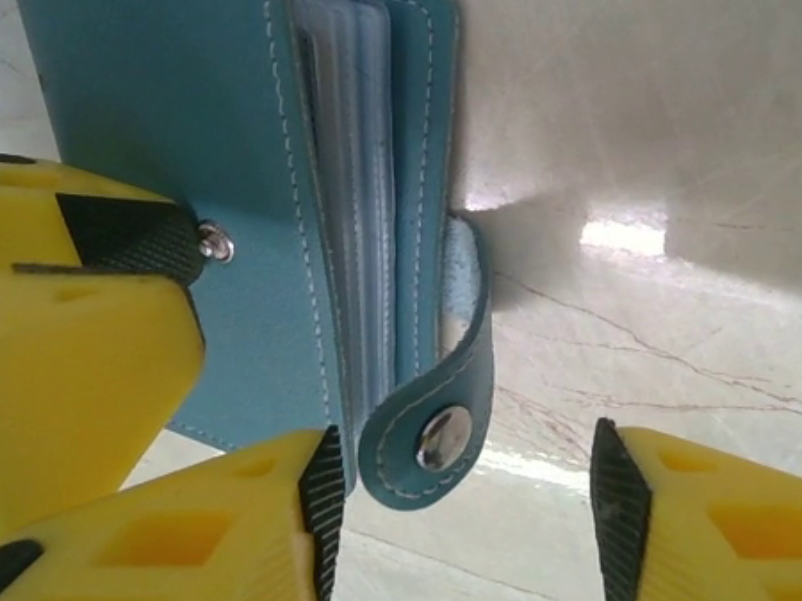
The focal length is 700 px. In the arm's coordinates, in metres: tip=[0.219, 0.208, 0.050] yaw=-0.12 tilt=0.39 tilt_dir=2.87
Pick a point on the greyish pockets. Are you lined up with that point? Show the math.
Greyish pockets: pixel (353, 163)
Spot straight below the gripper: (551, 306)
Gap right in the picture ≈ -0.032 m
Gap up in the picture ≈ 0.028 m
Picture right, in the arm's axes = (cos(yaw), sin(yaw)) = (cos(-0.12), sin(-0.12)) = (0.993, -0.120)
Picture up, in the arm's axes = (-sin(yaw), cos(yaw)) = (0.120, 0.993)
Move = gap right × picture right + gap up × picture up = -0.032 × (0.993, -0.120) + 0.028 × (0.120, 0.993) = (-0.028, 0.032) m
Target = tip + move = (0.219, 0.208) + (-0.028, 0.032) = (0.191, 0.240) m
Length of the move = √((-0.028)² + 0.032²) = 0.043 m
Lined up (within 0.02 m)? 0.043 ≥ 0.02, so no
